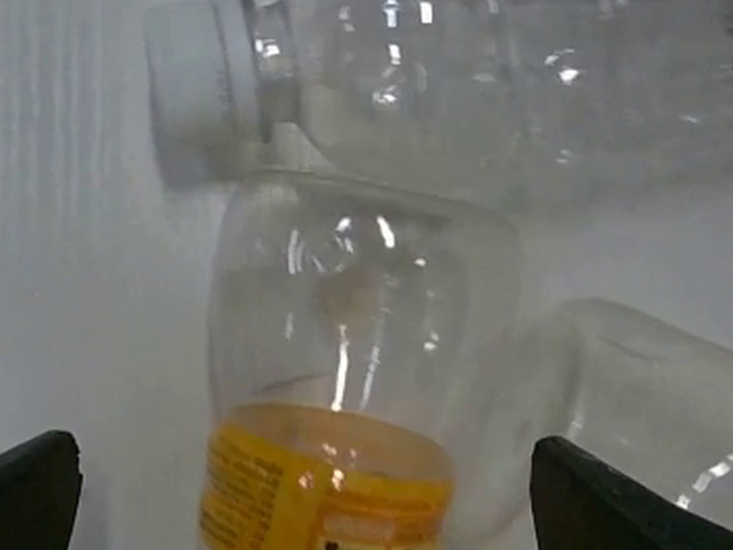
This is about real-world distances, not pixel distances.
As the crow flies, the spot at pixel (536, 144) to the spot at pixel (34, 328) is 140mm.
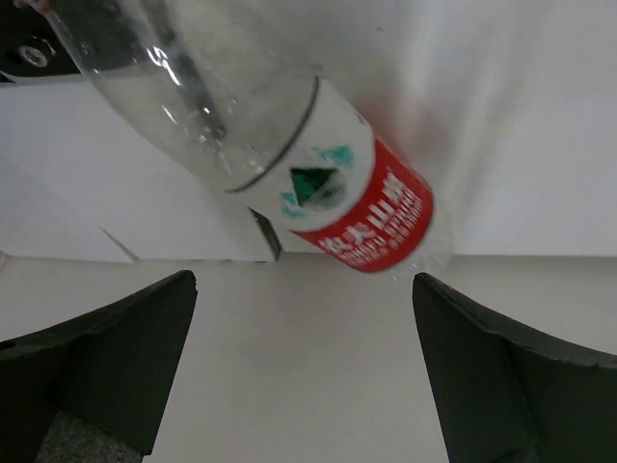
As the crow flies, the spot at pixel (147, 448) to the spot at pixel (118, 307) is 44mm.
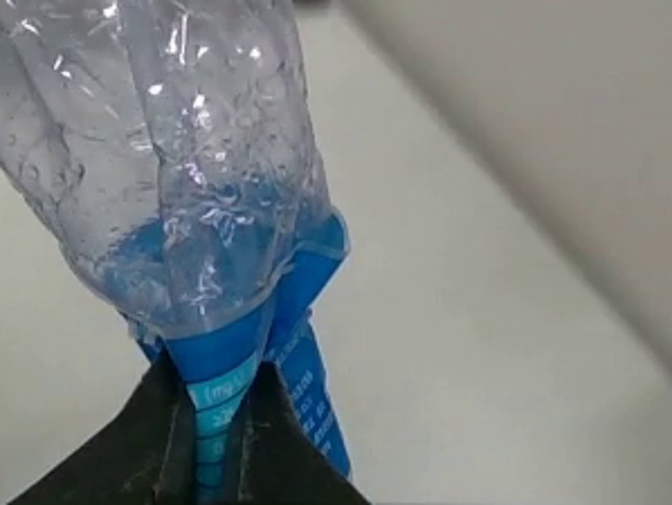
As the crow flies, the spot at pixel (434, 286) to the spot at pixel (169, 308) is 573mm.
